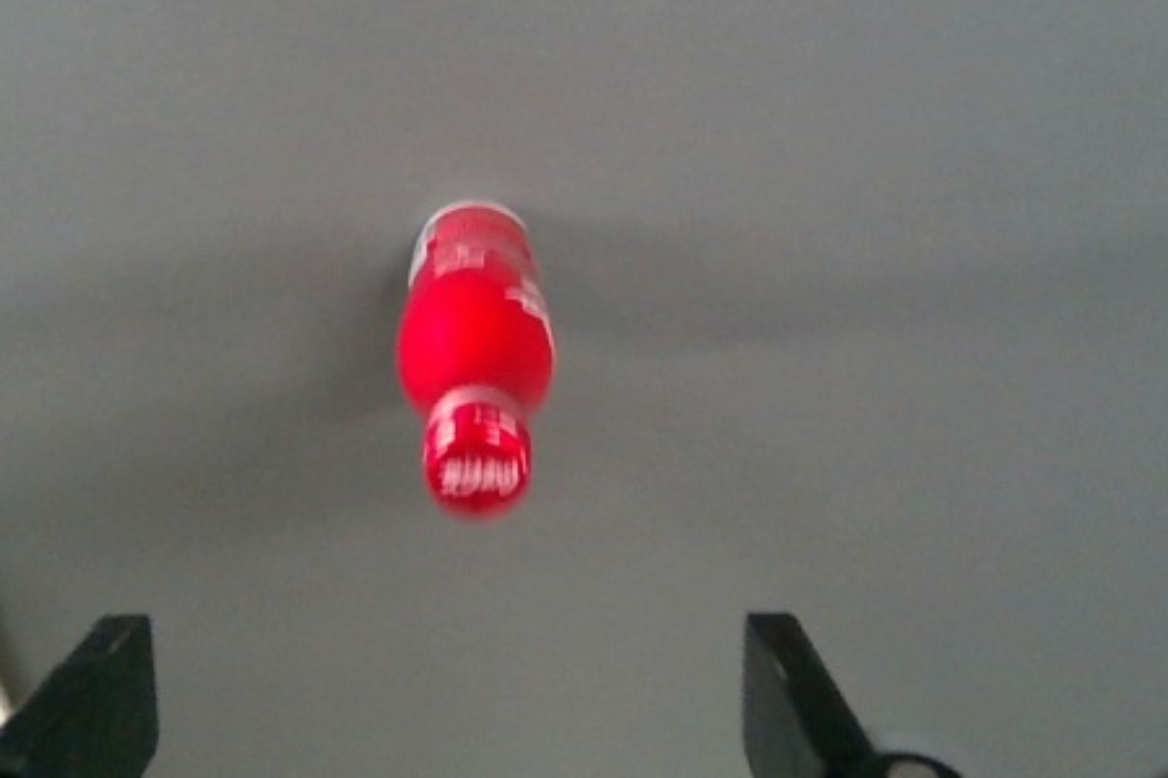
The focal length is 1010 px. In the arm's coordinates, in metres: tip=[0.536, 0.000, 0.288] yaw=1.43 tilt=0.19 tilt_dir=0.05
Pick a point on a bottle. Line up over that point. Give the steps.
Bottle: at (477, 352)
Where the gripper would land: (450, 295)
Offset right in the picture ≈ 0.008 m
Offset up in the picture ≈ -0.008 m
Picture right, in the arm's axes = (cos(yaw), sin(yaw)) = (cos(1.43), sin(1.43)) = (0.140, 0.990)
Picture up, in the arm's axes = (-sin(yaw), cos(yaw)) = (-0.990, 0.140)
Move = offset right * picture right + offset up * picture up = 0.008 * (0.140, 0.990) + (-0.008) * (-0.990, 0.140) = (0.009, 0.007) m
New position = tip + move = (0.536, 0.000) + (0.009, 0.007) = (0.545, 0.007) m
Length of the move = sqrt(0.009^2 + 0.007^2) = 0.011 m
Lined up to begin with (within 0.02 m)? 0.011 < 0.02, so yes
